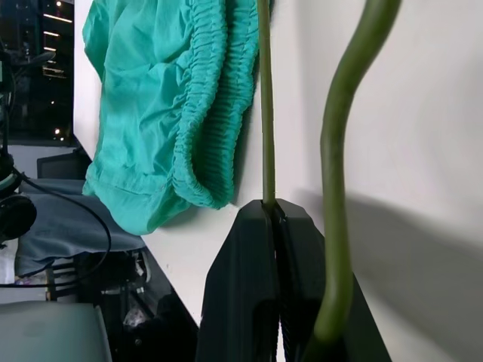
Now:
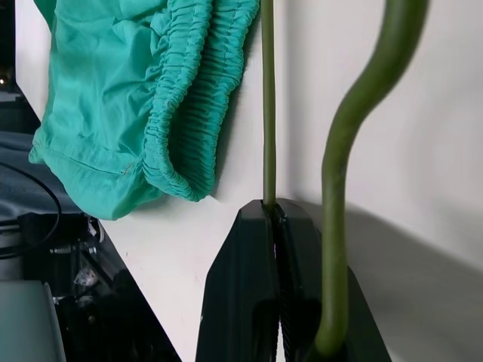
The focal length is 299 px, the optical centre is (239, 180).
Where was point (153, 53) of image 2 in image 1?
[179, 84]
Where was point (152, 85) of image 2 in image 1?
[178, 111]
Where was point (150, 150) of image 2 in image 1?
[177, 165]
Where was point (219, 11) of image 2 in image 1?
[231, 46]
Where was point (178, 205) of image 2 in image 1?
[205, 217]
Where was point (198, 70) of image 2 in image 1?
[216, 96]
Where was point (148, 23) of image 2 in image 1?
[175, 61]
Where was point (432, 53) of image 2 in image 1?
[403, 53]
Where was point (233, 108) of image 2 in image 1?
[246, 125]
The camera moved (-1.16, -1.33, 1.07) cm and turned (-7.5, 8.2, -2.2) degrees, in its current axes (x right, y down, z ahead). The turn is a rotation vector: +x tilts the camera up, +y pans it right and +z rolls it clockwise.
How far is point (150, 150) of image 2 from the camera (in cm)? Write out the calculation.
Match in image 1: (177, 165)
Lens distortion: small
With the camera's turn undone = (177, 165) rotated by (7.5, -8.2, 2.2) degrees = (131, 120)
Parallax in y = 120 - 150 = -30 px
Pixels from centre = 120 - 180 = -60 px
Depth = (focal length * move down - pixels from centre * move ahead) / parallax = (299 * (-1.33) - (-60) * 1.07) / (-30) = (-397.67 - (-64.2)) / (-30) = -333.47 / (-30) = 11.1 cm
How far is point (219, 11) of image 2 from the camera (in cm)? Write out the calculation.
Match in image 1: (231, 46)
Lens distortion: small
With the camera's turn undone = (231, 46) rotated by (7.5, -8.2, 2.2) degrees = (192, -8)
Parallax in x = 192 - 219 = -27 px
Pixels from centre = 192 - 239 = -47 px
Depth = (focal length * move right - pixels from centre * move ahead) / parallax = (299 * (-1.16) - (-47) * 1.07) / (-27) = (-346.84 - (-50.29)) / (-27) = -296.55 / (-27) = 11.0 cm
